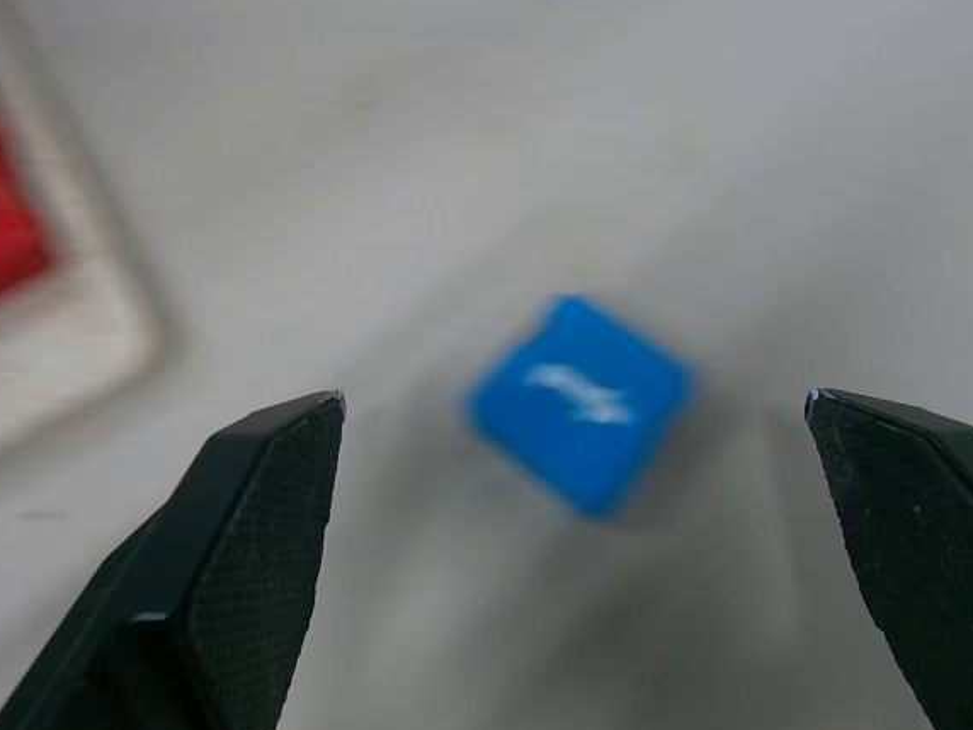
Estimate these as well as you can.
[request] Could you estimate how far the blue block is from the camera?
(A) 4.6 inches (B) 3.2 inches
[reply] A
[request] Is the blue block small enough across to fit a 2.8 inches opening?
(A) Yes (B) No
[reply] A
